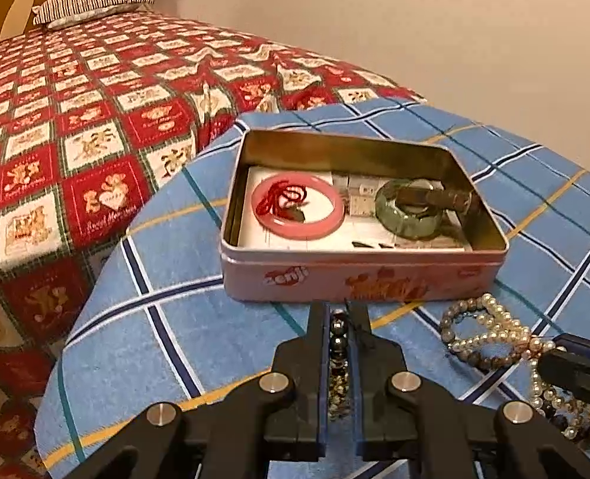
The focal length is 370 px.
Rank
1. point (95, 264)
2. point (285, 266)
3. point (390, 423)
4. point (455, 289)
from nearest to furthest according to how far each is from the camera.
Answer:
point (390, 423) < point (285, 266) < point (455, 289) < point (95, 264)

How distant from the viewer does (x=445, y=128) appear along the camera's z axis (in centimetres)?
42.8

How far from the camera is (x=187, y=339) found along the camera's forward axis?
8.17 inches

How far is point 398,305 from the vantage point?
24.2cm

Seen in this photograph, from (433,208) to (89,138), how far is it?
0.400 metres

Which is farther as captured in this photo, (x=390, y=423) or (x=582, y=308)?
(x=582, y=308)

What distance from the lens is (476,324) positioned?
228mm

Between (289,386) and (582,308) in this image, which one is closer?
(289,386)

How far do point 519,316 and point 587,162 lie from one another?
1.208 m

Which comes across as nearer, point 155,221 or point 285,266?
point 285,266

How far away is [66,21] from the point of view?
1207 mm

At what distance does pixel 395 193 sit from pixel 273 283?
14.4 cm

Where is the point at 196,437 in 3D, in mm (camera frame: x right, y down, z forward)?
(-22, 43, 70)

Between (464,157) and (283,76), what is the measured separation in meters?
0.303

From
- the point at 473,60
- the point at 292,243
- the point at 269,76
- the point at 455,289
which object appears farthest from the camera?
the point at 473,60

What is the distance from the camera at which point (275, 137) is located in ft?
1.036

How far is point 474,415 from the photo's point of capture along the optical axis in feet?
0.224

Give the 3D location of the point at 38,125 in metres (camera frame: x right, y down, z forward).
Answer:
(-0.387, -0.159, 0.423)

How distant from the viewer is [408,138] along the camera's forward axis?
40.9 cm

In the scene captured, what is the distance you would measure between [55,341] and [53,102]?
0.418 metres

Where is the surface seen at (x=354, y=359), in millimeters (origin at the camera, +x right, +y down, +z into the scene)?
(15, 32, 91)

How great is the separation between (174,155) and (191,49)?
0.506 m

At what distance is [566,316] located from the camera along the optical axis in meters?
0.226
